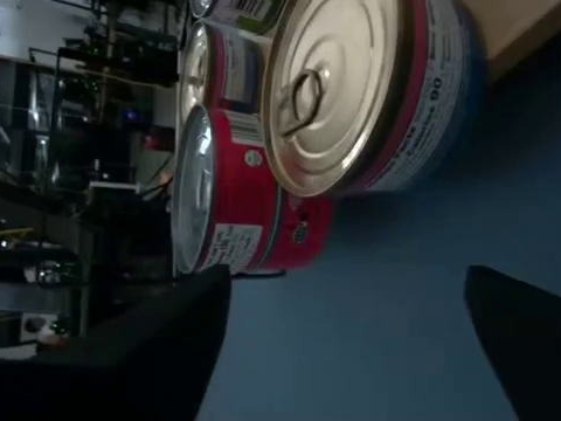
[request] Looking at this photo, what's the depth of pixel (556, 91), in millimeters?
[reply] 133 millimeters
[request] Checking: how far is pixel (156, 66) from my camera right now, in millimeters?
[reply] 4620 millimeters
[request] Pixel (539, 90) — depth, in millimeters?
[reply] 139 millimeters
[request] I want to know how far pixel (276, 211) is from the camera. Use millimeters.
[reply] 169 millimeters
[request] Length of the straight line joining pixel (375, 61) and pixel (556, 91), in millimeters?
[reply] 81 millimeters
